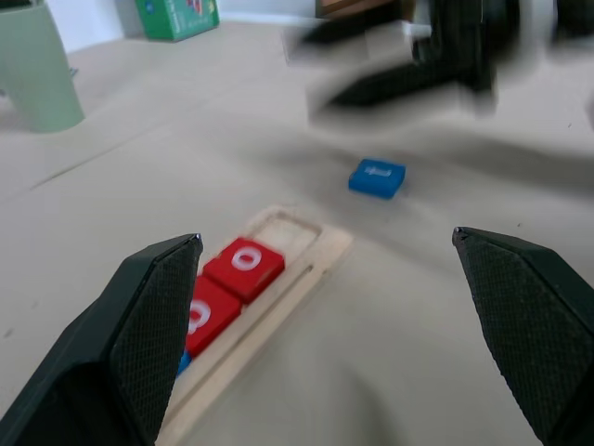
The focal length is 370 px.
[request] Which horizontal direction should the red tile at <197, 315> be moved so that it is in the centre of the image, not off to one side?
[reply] right
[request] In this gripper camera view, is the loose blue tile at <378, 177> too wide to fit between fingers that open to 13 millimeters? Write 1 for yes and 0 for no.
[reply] 1
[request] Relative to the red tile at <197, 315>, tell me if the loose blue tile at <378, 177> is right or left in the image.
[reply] right
